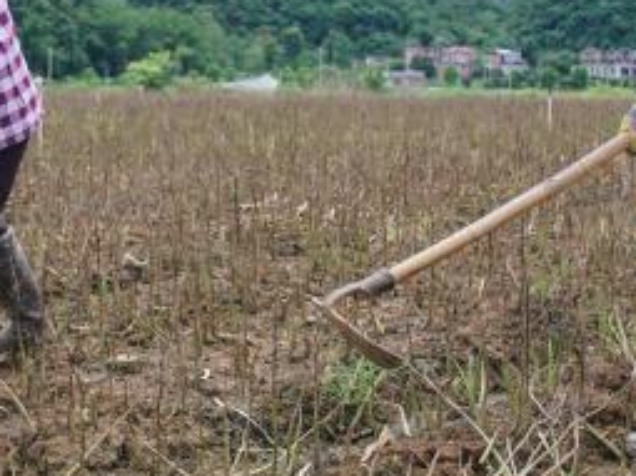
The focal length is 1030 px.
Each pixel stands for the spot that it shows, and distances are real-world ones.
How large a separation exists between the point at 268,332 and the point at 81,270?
0.87 meters

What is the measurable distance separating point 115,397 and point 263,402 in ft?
1.41

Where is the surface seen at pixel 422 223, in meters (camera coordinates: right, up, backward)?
(0.51, 0.08, -5.31)

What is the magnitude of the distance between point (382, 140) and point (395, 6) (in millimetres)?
49224

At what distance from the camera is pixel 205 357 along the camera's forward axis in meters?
3.43

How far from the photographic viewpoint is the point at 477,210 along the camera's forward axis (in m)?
6.03

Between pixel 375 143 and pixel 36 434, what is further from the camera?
pixel 375 143

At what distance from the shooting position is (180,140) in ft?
30.3

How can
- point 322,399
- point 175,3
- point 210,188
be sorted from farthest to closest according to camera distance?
point 175,3 > point 210,188 > point 322,399

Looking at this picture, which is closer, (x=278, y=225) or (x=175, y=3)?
(x=278, y=225)

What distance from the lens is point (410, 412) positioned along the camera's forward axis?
9.84 feet

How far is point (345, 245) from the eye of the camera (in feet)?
16.1

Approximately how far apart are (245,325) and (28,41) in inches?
1236

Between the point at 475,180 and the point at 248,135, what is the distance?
3.57m

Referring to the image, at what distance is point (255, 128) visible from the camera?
10.9m

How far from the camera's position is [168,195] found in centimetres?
618

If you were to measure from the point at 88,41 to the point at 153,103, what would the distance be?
69.1 ft

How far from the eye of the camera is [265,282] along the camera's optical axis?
4.34 m

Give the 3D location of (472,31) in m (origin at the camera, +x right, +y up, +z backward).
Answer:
(8.45, 11.55, -58.05)

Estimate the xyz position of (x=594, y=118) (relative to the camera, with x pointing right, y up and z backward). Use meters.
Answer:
(3.74, 1.67, -14.64)

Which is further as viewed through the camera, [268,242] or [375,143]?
[375,143]

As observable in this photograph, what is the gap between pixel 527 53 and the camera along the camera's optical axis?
50.4m

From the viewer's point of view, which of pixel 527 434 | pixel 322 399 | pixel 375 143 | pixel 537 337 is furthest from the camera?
pixel 375 143
